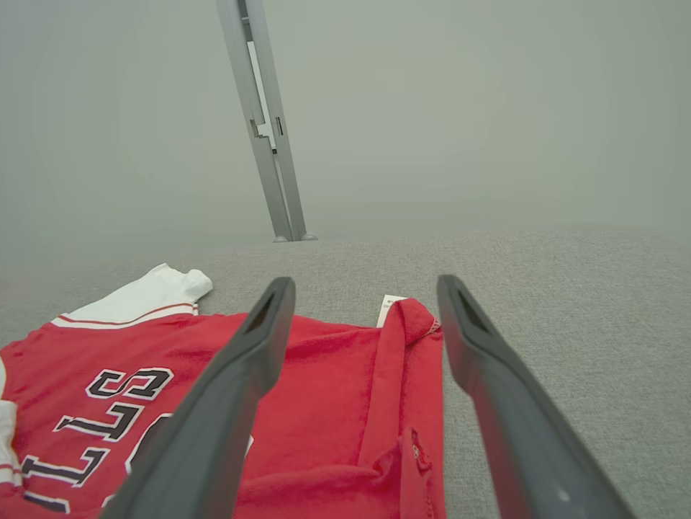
The spot at (x=206, y=20) is it farther from camera than the spot at (x=61, y=236)?
no
Estimate depth: the spot at (x=679, y=63).
24.0 inches
How much distance separates the camera from the spot at (x=58, y=352)?
12.6 inches
ok so the spot at (x=651, y=78) and the spot at (x=114, y=132), which one is further away from the camera in this shot
the spot at (x=114, y=132)
How far from the camera would you say the spot at (x=47, y=109) is?
29.5 inches
